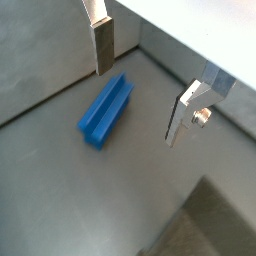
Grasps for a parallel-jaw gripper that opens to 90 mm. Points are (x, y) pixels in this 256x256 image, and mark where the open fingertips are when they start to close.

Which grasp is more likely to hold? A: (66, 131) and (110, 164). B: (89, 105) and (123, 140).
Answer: B

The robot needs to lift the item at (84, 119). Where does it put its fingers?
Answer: [[89, 102], [132, 128]]

